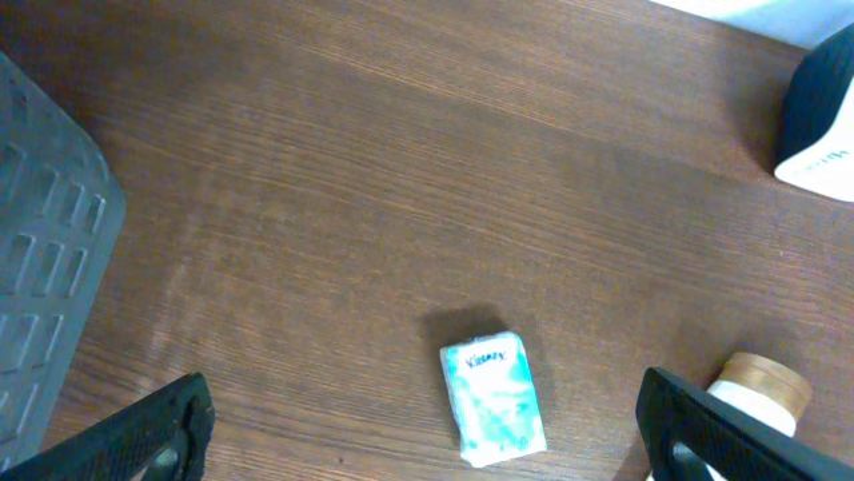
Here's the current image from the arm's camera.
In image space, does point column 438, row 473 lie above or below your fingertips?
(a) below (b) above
a
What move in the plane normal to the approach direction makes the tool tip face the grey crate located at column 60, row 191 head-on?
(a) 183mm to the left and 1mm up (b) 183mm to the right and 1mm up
a
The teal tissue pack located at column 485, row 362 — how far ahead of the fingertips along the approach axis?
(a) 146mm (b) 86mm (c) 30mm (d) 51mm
a
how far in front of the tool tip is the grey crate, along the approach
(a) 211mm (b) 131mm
b
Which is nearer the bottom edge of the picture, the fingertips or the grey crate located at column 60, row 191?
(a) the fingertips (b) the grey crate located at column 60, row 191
a
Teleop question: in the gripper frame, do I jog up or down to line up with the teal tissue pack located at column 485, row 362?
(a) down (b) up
a
